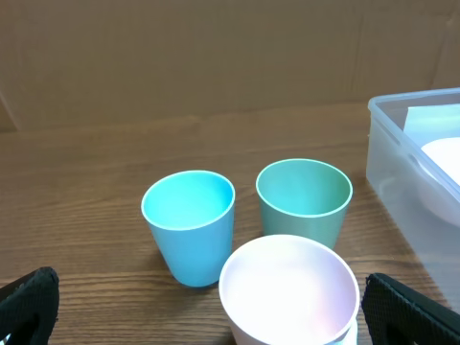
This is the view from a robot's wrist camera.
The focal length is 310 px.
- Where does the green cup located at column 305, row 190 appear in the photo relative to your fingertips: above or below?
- Above.
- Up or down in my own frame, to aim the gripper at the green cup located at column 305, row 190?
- Down.
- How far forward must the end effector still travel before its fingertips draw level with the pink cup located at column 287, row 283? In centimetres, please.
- 9.2 cm.
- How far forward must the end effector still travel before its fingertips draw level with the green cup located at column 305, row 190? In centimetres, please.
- 18.7 cm.
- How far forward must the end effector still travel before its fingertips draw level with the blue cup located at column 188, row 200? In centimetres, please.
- 17.9 cm.
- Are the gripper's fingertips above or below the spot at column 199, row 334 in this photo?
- Above.
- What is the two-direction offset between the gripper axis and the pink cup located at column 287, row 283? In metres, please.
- Right: 0.053 m, down: 0.094 m.
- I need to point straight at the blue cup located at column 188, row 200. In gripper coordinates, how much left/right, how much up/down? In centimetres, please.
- Left: 2.4 cm, down: 7.8 cm.
